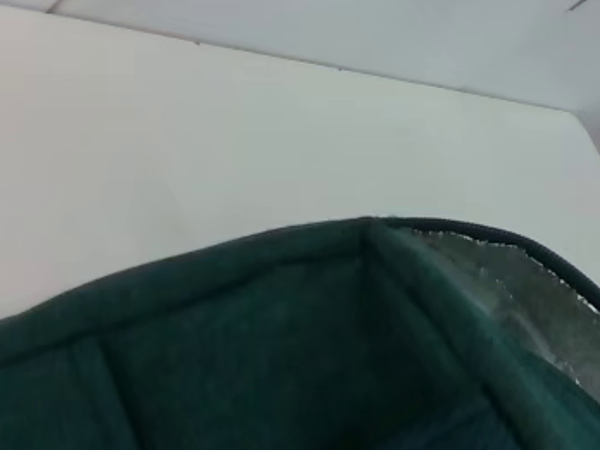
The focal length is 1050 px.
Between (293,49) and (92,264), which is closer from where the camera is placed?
(92,264)

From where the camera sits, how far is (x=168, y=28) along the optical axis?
1.891ft

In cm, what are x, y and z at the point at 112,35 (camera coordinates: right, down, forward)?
(-9.6, -9.7, 55.2)

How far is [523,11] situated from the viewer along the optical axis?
72.3 cm

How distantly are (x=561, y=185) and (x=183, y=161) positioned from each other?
1.463ft

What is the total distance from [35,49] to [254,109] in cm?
14.5

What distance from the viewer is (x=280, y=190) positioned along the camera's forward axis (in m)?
0.590

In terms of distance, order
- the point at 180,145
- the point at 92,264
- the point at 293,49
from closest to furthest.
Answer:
the point at 92,264 < the point at 180,145 < the point at 293,49

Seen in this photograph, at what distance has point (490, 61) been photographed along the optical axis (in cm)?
79.0

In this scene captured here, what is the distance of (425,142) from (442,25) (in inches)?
3.48

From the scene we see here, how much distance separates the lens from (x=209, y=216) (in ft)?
1.754

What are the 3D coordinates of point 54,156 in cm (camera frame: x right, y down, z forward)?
(-11.0, -3.1, 47.8)

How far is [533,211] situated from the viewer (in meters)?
0.824

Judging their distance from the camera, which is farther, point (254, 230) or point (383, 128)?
point (383, 128)

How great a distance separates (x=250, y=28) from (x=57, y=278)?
0.225 meters

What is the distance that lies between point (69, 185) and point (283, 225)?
0.455ft

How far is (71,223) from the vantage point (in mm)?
465

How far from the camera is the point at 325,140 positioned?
2.140 ft

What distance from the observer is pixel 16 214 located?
44.5 cm

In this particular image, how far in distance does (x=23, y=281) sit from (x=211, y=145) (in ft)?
0.535

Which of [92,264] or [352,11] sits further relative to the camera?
[352,11]

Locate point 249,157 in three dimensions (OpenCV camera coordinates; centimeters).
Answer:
(-2.8, -3.7, 58.5)

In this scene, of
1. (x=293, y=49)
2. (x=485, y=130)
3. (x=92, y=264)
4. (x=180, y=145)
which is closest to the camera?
(x=92, y=264)
